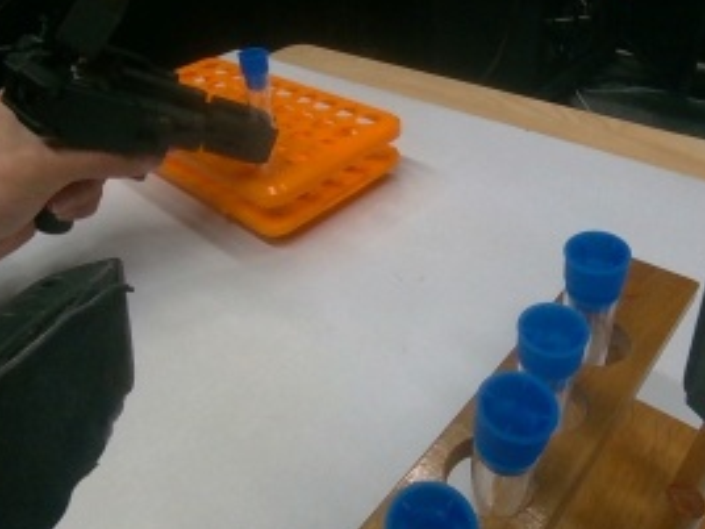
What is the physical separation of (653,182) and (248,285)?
0.921 ft

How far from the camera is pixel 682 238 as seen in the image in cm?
34.1

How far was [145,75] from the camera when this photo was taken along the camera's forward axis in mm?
324

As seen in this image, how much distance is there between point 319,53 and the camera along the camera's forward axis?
0.698m

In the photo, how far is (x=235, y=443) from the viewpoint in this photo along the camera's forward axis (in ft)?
0.861

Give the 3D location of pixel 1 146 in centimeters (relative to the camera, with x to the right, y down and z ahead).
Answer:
(-18.1, -6.1, 29.0)

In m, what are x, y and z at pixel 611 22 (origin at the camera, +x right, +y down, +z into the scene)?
(0.869, -0.812, 1.892)

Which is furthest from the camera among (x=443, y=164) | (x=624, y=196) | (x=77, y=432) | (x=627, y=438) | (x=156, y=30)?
(x=156, y=30)

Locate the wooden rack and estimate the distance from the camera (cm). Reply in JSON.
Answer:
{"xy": [635, 435], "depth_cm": 22.7}

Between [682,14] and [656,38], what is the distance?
0.549 ft

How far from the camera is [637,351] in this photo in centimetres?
17.2

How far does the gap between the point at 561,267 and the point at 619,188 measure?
0.317 feet

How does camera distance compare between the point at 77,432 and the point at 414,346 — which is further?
the point at 414,346

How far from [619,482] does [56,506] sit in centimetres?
20.4

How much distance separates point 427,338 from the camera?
30.0 centimetres

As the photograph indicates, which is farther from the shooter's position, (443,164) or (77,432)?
(443,164)

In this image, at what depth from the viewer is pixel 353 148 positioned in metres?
0.376

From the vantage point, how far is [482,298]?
0.319 metres
